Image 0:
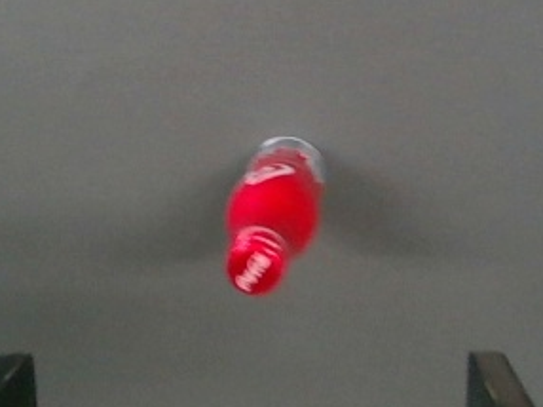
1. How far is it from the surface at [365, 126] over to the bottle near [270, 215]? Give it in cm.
15.3 centimetres
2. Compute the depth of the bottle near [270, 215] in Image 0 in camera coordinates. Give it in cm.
38.1 centimetres
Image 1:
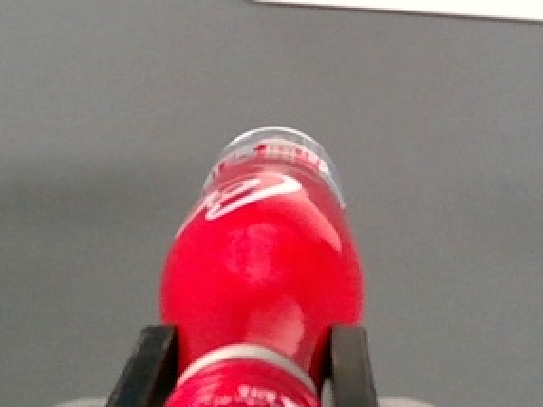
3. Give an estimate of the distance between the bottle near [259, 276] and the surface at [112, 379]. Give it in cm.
50.4 centimetres
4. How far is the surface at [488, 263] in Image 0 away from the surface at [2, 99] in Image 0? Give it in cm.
36.6 centimetres
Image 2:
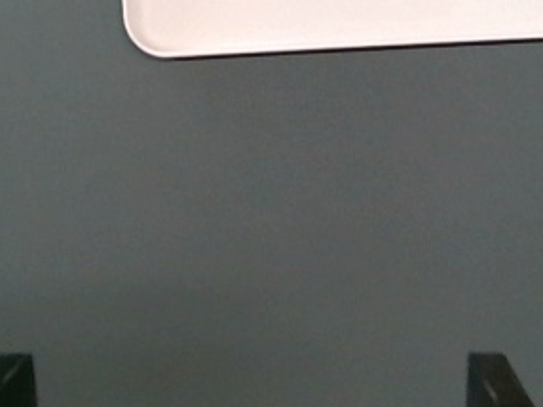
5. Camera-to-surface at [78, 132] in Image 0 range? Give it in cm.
52.2 centimetres
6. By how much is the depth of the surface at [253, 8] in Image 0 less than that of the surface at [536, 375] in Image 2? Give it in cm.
13.7 centimetres
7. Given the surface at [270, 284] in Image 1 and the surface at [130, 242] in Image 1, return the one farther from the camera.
The surface at [130, 242] in Image 1
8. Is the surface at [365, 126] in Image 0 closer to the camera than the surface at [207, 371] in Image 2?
Yes
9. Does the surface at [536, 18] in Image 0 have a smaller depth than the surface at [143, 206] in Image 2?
Yes
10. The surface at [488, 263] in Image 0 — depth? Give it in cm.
52.7 centimetres
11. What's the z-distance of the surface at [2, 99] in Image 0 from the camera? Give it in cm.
52.0 centimetres
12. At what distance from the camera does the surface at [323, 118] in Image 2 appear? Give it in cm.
59.8 centimetres
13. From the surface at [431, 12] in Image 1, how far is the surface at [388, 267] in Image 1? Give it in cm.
20.5 centimetres
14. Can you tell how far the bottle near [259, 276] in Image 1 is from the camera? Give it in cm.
16.2 centimetres
